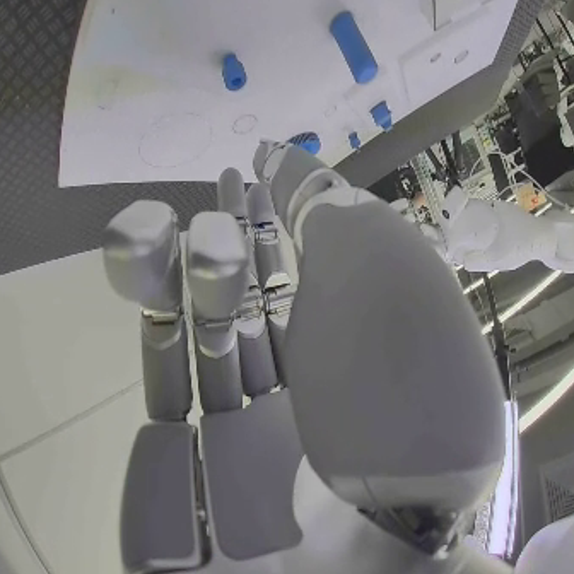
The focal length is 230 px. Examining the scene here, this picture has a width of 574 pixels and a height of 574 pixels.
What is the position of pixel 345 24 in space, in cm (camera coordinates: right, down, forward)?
(3.2, -12.8, 10.1)

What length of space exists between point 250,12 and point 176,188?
0.188m

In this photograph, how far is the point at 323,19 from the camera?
0.108m

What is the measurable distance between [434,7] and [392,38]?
0.161ft

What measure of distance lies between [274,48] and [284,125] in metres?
0.097

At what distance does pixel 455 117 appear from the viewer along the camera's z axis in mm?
380

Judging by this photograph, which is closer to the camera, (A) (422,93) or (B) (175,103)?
(B) (175,103)

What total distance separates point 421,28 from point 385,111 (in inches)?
3.98

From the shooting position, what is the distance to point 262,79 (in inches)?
5.69

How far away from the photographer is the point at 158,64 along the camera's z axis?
0.317 feet

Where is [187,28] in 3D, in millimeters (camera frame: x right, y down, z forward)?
(-57, -105, 85)

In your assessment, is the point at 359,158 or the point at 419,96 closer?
the point at 419,96

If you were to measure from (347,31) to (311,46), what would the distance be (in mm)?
37

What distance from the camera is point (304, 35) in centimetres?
11.7

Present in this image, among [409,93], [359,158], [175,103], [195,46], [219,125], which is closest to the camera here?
[195,46]

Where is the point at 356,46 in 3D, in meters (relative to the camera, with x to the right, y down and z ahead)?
(0.038, -0.112, 0.101)

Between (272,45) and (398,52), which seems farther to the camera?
(398,52)

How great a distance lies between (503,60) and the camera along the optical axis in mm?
191

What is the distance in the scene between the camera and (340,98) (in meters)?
0.204

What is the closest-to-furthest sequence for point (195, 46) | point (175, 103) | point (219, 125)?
point (195, 46) < point (175, 103) < point (219, 125)

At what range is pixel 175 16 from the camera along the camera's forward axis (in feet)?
0.249

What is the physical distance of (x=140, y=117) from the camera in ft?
0.423

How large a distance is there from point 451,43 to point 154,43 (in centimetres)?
27.0
